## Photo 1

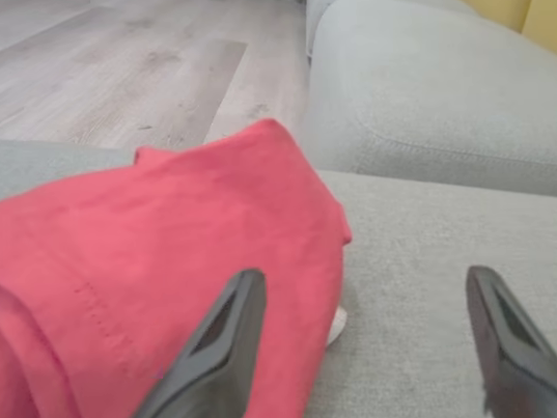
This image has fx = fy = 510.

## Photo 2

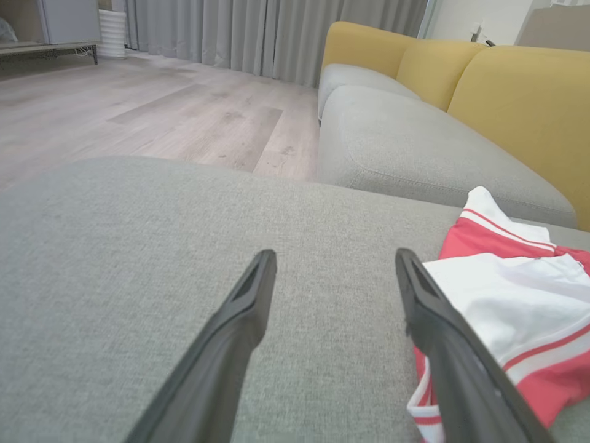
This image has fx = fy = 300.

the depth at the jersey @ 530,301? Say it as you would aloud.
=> six inches
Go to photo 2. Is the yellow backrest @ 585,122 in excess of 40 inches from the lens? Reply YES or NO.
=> NO
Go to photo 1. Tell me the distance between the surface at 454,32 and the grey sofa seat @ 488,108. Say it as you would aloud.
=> nineteen inches
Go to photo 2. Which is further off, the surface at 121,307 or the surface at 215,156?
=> the surface at 215,156
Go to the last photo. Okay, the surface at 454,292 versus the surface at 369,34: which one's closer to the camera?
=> the surface at 454,292
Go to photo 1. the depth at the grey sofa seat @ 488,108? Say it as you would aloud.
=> twenty-four inches
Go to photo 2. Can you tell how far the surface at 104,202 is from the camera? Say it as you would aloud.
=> eleven inches
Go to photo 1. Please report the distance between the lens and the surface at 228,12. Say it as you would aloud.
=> one hundred ten inches
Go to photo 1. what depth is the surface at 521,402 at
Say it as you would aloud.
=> three inches
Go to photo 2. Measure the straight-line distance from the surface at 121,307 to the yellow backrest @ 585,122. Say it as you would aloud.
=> thirty-nine inches
